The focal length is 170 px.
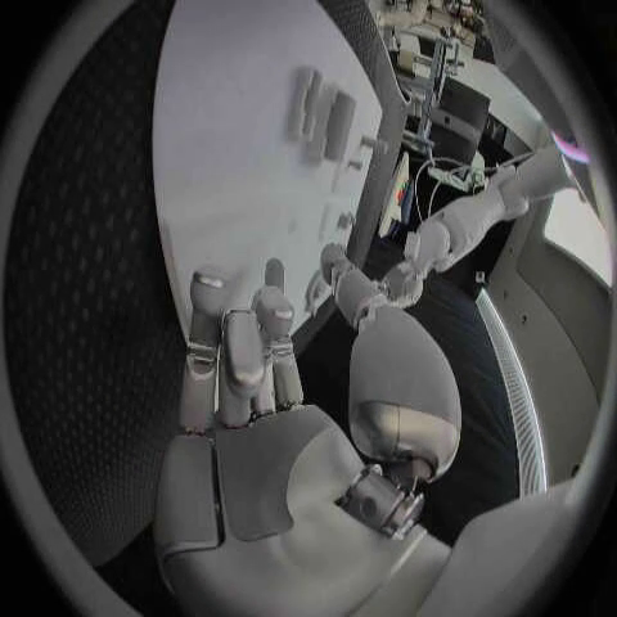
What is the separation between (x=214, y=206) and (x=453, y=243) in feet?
1.56

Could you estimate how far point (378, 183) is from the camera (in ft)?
1.38

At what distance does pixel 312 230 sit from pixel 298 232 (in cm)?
3.5

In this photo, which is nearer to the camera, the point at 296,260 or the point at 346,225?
the point at 296,260

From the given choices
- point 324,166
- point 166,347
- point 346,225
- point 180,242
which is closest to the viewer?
point 180,242

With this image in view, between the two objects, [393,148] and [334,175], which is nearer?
[334,175]

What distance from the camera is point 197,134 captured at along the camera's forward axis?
0.229 feet

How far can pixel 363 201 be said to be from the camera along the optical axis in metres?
0.37

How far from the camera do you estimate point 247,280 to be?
0.17m

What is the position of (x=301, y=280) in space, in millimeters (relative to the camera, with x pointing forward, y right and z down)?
(272, -5, -34)

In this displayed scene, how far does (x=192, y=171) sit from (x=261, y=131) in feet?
0.19

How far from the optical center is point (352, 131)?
18.9cm

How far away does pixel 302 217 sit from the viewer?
0.656ft

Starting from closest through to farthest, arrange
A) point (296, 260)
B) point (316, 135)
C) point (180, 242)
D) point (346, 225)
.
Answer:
point (180, 242) < point (316, 135) < point (296, 260) < point (346, 225)

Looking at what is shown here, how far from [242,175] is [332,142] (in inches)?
3.78

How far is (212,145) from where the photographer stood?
8.1 cm

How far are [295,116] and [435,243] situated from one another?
381mm

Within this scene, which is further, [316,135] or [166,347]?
[316,135]

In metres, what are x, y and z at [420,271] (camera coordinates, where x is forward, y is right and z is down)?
(0.373, 0.294, -0.072)

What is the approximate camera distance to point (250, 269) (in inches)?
6.43

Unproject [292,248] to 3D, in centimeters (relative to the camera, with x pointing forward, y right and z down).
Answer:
(21.1, -1.5, -5.9)

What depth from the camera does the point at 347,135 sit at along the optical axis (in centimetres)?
14.1

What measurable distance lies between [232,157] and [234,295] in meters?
0.10
